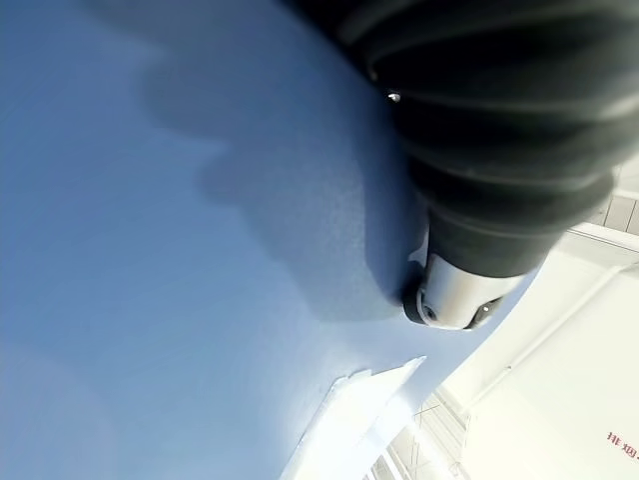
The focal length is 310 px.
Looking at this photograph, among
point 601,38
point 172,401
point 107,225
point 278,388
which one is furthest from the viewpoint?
point 278,388

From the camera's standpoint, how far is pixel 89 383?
81mm

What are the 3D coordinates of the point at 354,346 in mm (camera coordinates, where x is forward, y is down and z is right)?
(153, 44, 15)

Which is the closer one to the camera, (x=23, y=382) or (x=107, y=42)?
(x=107, y=42)

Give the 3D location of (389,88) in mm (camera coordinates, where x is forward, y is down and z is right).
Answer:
(72, -39, 15)

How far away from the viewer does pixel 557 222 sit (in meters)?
0.064

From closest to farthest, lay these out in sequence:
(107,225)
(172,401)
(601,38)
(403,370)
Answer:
(601,38), (107,225), (172,401), (403,370)

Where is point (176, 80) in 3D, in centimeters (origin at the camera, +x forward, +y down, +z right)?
(5.7, -3.2, -2.7)

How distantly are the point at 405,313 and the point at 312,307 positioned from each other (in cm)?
4.3

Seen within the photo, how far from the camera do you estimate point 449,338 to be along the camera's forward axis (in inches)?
7.31

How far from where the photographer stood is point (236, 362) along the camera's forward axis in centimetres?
12.0

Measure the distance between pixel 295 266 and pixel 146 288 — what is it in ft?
0.141

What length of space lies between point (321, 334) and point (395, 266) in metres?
0.050

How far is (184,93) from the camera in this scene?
0.058 metres

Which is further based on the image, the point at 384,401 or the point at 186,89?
the point at 384,401

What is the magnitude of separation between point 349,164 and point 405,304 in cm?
7.5

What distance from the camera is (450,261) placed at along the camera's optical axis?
0.088 meters

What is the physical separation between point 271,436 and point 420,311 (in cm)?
10.3

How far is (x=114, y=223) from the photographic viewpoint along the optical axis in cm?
6.5

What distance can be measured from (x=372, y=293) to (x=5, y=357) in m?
0.107

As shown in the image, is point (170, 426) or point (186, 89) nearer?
point (186, 89)

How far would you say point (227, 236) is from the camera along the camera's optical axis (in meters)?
0.079

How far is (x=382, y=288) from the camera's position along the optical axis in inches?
4.94
